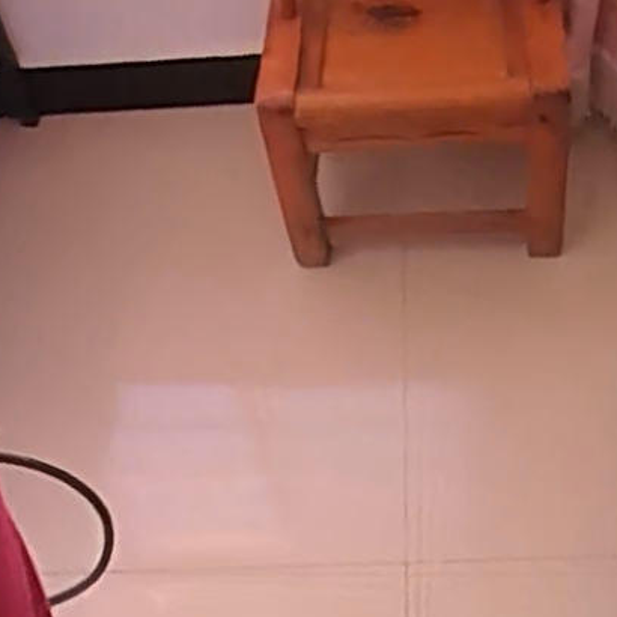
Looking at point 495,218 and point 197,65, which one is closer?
point 495,218

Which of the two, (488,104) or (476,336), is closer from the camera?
(488,104)

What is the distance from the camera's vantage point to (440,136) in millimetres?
1157

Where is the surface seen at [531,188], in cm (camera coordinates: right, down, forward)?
(27.6, -14.8, 120.9)

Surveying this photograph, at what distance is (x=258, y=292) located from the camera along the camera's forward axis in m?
1.787

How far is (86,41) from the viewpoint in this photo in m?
1.503

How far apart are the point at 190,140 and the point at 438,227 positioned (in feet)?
1.771

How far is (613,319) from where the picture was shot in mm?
1317

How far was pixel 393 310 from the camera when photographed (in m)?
1.650

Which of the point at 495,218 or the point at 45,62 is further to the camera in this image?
the point at 45,62

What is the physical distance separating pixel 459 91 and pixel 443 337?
1.963ft

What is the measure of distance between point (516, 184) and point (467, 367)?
44.8cm

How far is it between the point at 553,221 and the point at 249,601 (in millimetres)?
591

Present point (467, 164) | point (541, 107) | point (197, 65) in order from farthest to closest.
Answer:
point (197, 65)
point (467, 164)
point (541, 107)

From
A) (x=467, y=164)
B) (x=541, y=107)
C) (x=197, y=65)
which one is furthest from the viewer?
(x=197, y=65)

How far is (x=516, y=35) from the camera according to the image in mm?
1173

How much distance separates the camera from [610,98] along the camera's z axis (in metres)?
1.298

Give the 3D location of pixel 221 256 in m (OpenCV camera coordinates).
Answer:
(-0.151, -0.093, 1.775)

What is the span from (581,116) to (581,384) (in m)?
0.373

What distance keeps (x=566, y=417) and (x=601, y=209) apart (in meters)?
0.301

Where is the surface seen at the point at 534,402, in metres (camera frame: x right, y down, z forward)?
(0.330, 0.136, 1.450)

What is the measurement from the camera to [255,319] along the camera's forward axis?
1.812m

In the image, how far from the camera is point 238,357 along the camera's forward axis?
6.151 ft
